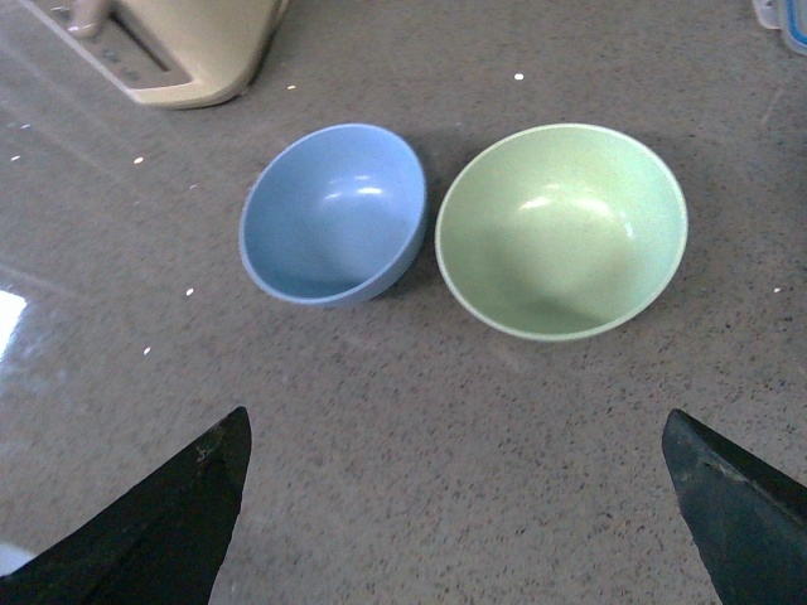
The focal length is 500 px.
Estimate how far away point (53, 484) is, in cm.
39.8
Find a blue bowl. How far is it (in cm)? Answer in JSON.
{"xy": [334, 213], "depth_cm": 37.9}
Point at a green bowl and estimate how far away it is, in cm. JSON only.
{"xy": [561, 238], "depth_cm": 32.6}
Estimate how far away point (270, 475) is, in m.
0.342
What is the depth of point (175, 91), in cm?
45.4
